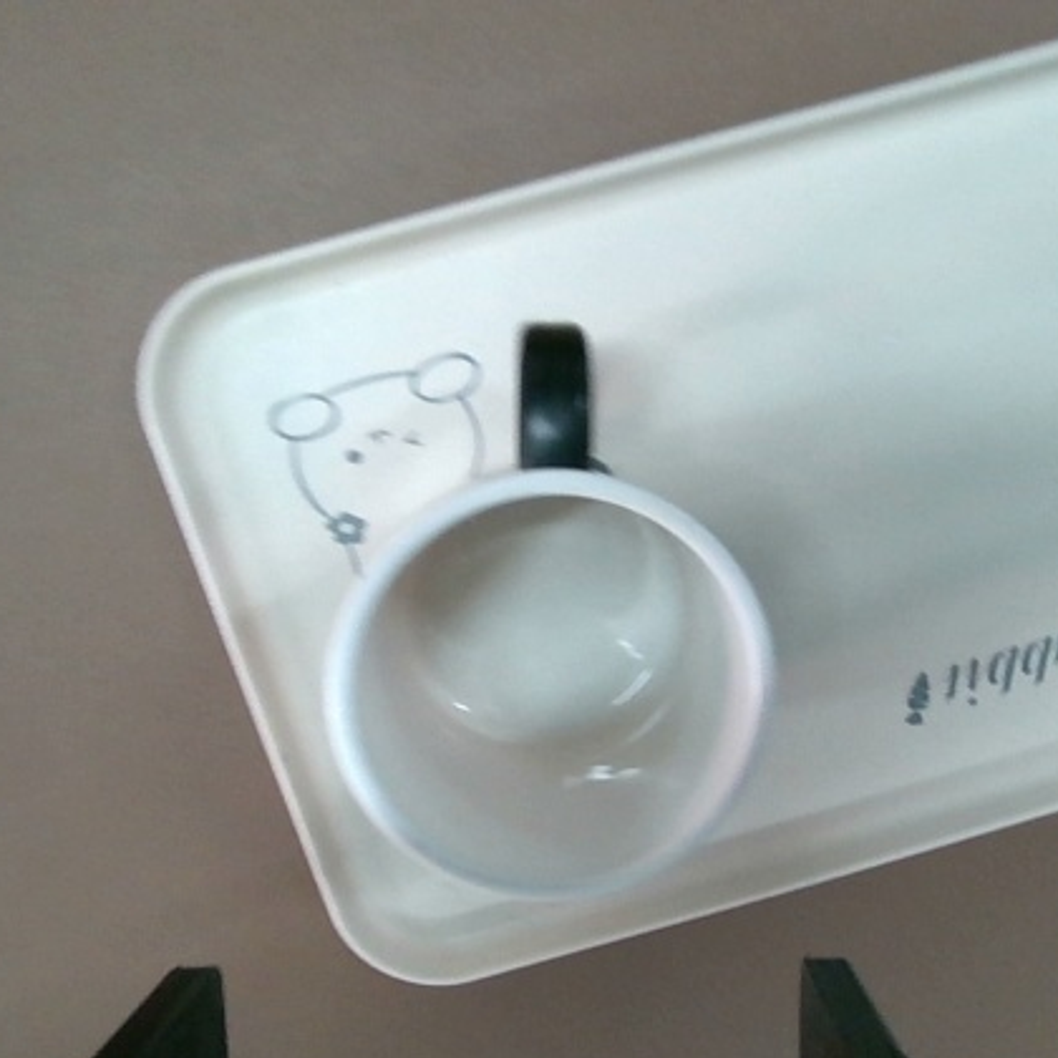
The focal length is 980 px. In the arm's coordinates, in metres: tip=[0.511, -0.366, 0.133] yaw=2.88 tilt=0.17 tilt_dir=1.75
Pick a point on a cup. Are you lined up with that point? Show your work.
Cup: at (550, 683)
Going straight down, the gripper lands at: (511, 711)
Error right in the image: about 0.012 m
Error up in the image: about 0.008 m
Image right, in the arm's axes = (cos(yaw), sin(yaw)) = (cos(2.88), sin(2.88)) = (-0.966, 0.259)
Image up, in the arm's axes = (-sin(yaw), cos(yaw)) = (-0.259, -0.966)
Move = error right * image right + error up * image up = 0.012 * (-0.966, 0.259) + 0.008 * (-0.259, -0.966) = (-0.014, -0.005) m
Goal = tip + move = (0.511, -0.366) + (-0.014, -0.005) = (0.497, -0.371) m
Length of the move = sqrt((-0.014)^2 + (-0.005)^2) = 0.015 m
Lined up (within 0.02 m)? 0.015 < 0.02, so yes
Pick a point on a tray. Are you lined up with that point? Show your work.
Tray: at (976, 379)
Going straight down, the gripper lands at: (511, 711)
Error right in the image: about 0.140 m
Error up in the image: about 0.096 m
Image right, in the arm's axes = (cos(yaw), sin(yaw)) = (cos(2.88), sin(2.88)) = (-0.966, 0.259)
Image up, in the arm's axes = (-sin(yaw), cos(yaw)) = (-0.259, -0.966)
Move = error right * image right + error up * image up = 0.140 * (-0.966, 0.259) + 0.096 * (-0.259, -0.966) = (-0.160, -0.056) m
Goal = tip + move = (0.511, -0.366) + (-0.160, -0.056) = (0.351, -0.422) m
Length of the move = sqrt((-0.160)^2 + (-0.056)^2) = 0.170 m
Lined up (within 0.02 m)? 0.170 >= 0.02, so no
